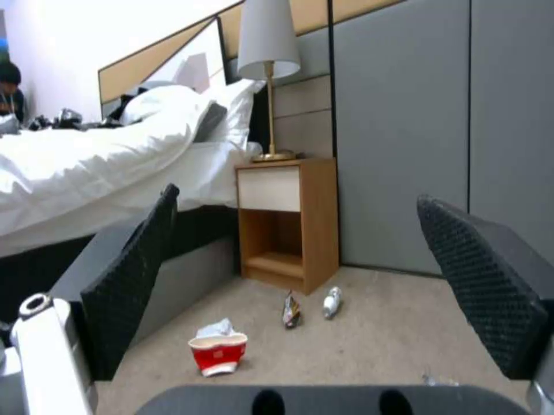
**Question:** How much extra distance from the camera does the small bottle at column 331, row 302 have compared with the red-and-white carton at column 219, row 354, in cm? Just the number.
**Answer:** 22.1

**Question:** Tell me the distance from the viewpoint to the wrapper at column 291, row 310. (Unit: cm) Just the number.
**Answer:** 99.9

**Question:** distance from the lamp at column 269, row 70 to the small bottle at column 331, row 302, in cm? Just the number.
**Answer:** 86.1

